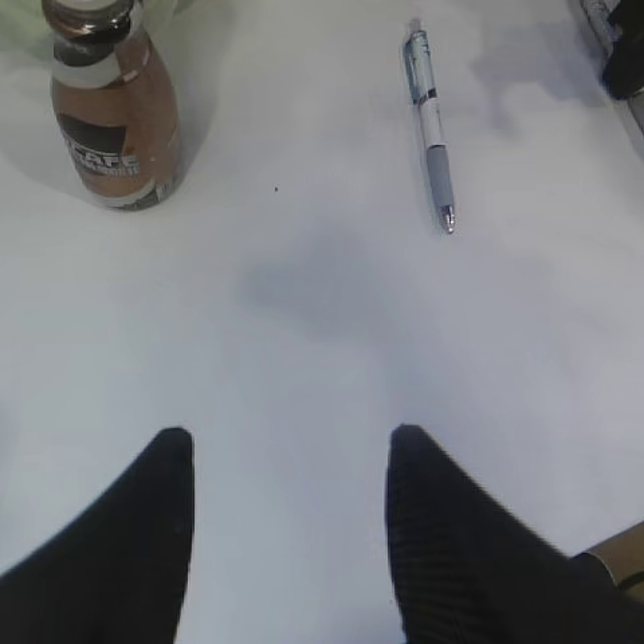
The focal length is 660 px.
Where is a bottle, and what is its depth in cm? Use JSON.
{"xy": [113, 93], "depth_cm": 28.1}
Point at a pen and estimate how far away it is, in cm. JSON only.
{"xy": [417, 52], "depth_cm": 41.8}
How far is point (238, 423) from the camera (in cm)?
34.6
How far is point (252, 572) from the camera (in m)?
0.326
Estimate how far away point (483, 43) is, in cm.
43.7
